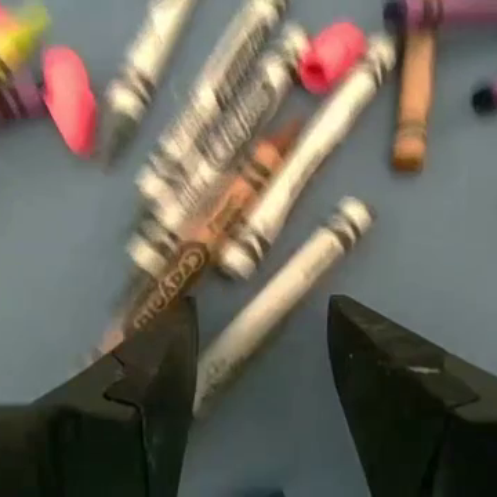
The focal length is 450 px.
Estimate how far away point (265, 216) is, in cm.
11.3
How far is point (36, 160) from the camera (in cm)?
11.9
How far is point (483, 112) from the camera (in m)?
0.128
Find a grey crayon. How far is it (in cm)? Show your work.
Position in the image: (247, 32)
Edge pixels: (194, 85), (225, 105)
Size in the image = sqrt((225 - 194)**2 + (105 - 85)**2) = 37 px
True size ~ 1.0 cm
Depth = focal length * true size / size in the image = 450 * 1.0 / 37 = 12.2 cm
